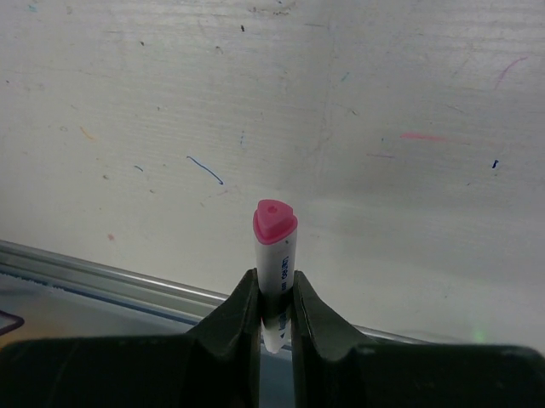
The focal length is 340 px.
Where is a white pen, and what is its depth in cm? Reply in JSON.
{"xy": [275, 221], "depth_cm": 10.2}
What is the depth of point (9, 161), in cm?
22.8
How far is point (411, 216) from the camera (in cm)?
16.8
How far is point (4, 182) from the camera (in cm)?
24.8
